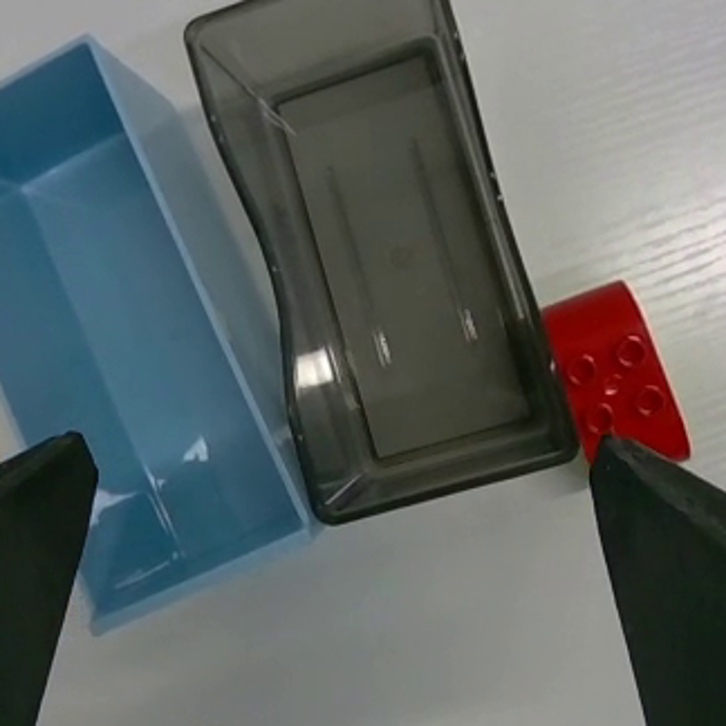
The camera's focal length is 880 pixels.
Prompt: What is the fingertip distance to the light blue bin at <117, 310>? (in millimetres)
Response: about 209 mm

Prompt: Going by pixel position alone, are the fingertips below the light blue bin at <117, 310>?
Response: yes

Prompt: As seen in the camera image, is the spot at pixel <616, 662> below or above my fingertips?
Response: below

